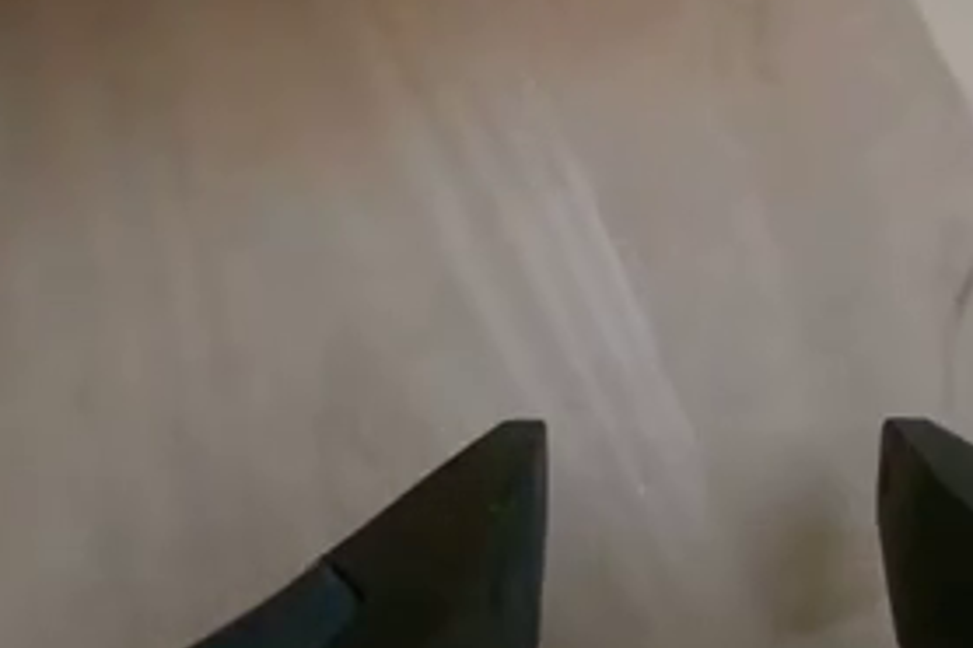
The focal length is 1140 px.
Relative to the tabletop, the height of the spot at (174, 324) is 0.00 meters.
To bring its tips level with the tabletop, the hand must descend 0.02 meters.
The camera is 0.13 meters above the tabletop.
